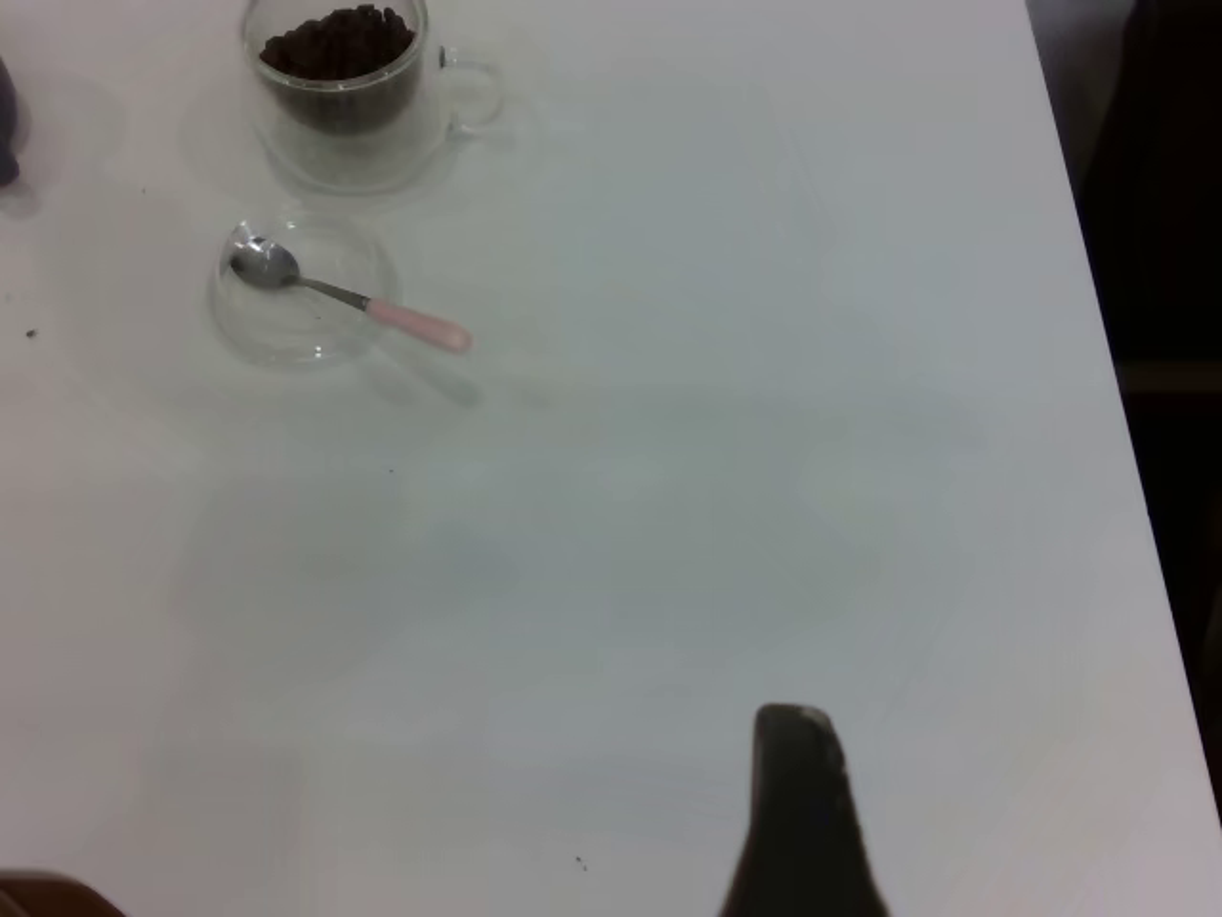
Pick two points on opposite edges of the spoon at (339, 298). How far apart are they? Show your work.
Physical size ~ 12.4 cm
Endpoints: (233, 250), (461, 353)
Size in the image = sqrt((461 - 233)**2 + (353 - 250)**2) = 250 px
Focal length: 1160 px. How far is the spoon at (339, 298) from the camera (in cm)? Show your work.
Depth = focal length * physical size / size in the image = 1160 * 12.4 / 250 = 57.5 cm
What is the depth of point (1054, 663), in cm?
48.8
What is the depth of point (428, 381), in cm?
54.5
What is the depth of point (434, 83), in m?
0.63
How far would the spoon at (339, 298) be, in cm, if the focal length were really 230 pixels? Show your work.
Depth = focal length * physical size / size in the image = 230 * 12.4 / 250 = 11.4 cm
